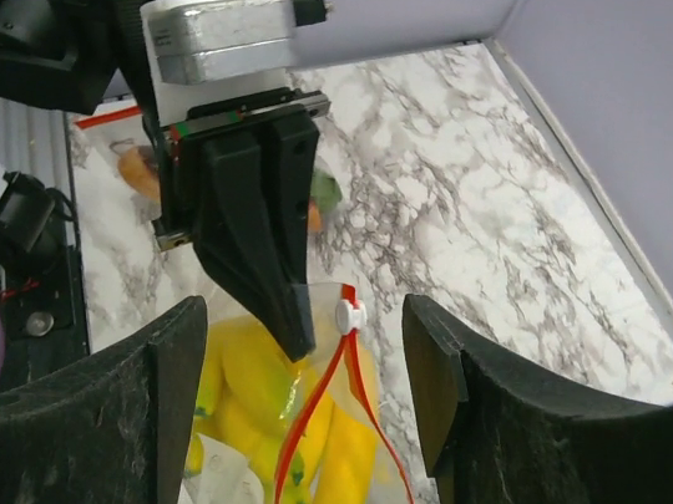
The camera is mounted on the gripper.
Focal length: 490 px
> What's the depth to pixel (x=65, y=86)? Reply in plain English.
Roughly 25.4 centimeters from the viewpoint.
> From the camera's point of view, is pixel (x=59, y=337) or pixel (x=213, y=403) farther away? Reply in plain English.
Looks like pixel (x=59, y=337).
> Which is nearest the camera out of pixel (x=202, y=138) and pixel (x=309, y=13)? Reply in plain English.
The closer one is pixel (x=309, y=13).
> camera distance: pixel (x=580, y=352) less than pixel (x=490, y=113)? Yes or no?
yes
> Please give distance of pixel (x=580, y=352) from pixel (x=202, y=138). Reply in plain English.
About 58.6 centimeters, straight-line.
